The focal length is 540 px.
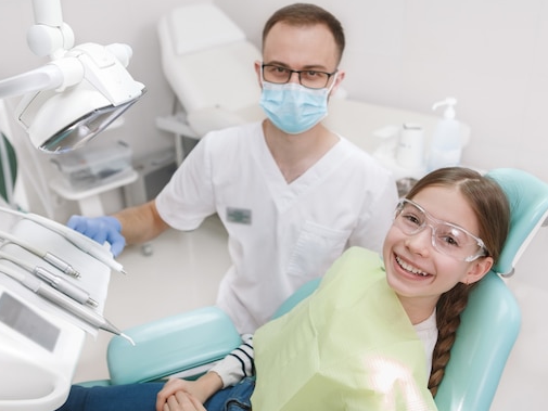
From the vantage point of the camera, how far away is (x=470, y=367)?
1.01 metres

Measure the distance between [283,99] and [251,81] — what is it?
131cm

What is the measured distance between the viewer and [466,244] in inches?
41.4

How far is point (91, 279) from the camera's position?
0.90m

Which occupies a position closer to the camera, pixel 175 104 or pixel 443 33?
pixel 443 33

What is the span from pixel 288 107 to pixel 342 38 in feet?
0.86

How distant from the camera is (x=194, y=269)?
8.64 ft

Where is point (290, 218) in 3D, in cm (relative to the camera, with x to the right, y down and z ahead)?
(5, 4, 154)

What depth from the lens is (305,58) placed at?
141 centimetres

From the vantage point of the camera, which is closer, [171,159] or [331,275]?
[331,275]

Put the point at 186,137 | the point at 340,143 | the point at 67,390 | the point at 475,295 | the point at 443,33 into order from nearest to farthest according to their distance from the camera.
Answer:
1. the point at 67,390
2. the point at 475,295
3. the point at 340,143
4. the point at 443,33
5. the point at 186,137

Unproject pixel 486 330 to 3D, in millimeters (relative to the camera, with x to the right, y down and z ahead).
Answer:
(398, 234, 1029)

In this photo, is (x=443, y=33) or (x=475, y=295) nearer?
(x=475, y=295)

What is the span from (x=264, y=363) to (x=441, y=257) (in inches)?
18.5

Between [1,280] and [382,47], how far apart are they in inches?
82.4

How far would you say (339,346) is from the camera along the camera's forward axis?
3.59ft

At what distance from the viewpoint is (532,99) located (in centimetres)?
213

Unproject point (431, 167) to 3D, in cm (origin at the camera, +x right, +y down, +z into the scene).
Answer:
(58, -14, 203)

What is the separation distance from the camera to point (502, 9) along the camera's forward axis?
6.88ft

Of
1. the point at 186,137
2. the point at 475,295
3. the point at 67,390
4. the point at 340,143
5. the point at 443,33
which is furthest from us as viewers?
the point at 186,137

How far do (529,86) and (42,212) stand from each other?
2253mm

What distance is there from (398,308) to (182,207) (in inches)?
31.0

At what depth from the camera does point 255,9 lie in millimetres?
2900
